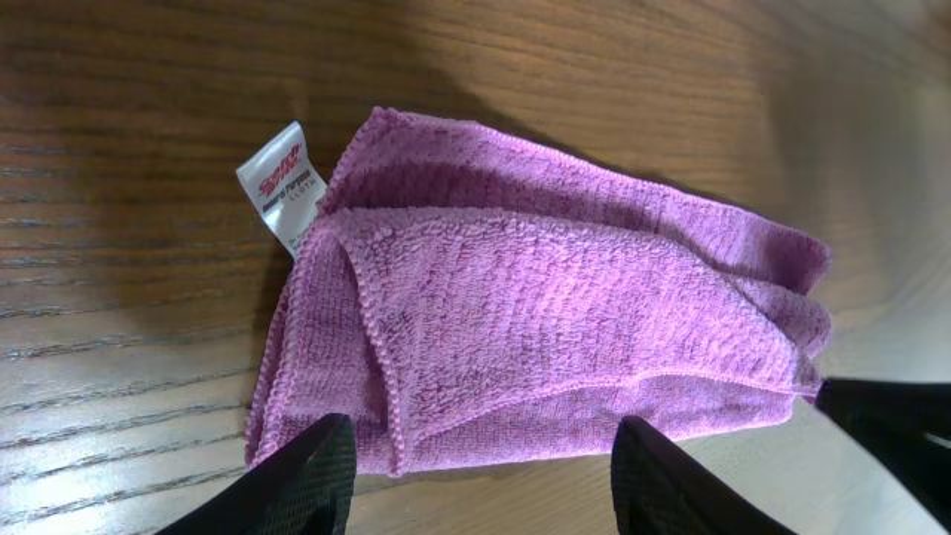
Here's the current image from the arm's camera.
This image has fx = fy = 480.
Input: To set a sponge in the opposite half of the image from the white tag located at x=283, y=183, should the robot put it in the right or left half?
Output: Right
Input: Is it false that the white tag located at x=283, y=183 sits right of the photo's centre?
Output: Yes
